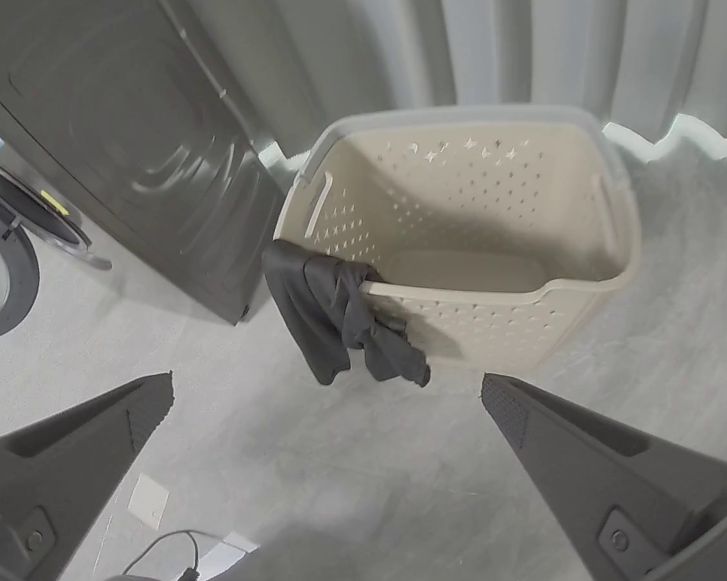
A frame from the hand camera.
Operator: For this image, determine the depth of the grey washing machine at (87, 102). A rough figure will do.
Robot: 33 centimetres
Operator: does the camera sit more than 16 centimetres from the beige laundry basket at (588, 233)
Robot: yes
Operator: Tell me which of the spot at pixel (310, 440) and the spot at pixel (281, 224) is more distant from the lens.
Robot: the spot at pixel (310, 440)
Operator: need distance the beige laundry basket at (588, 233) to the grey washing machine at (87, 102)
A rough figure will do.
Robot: 72 centimetres
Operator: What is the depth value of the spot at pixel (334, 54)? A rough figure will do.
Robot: 63 centimetres
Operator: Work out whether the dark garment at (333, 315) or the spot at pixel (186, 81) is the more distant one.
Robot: the spot at pixel (186, 81)
